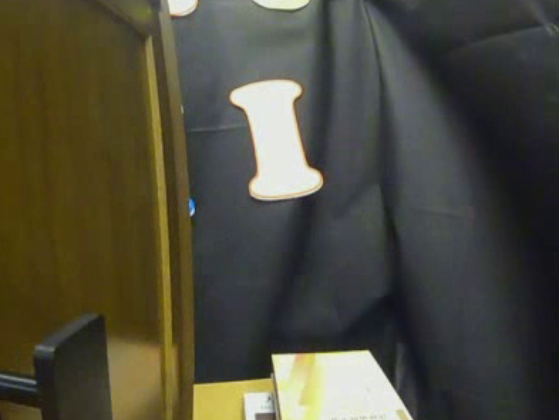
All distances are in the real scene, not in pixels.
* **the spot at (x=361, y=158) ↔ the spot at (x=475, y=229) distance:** 392 mm
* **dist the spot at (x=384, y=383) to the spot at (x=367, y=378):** 34 mm
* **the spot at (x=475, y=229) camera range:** 850 mm
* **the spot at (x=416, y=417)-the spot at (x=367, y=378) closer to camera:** The spot at (x=367, y=378)
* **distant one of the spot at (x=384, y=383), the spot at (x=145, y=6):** The spot at (x=384, y=383)
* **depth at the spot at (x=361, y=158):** 1150 mm
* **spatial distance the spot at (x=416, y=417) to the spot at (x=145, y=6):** 1018 mm
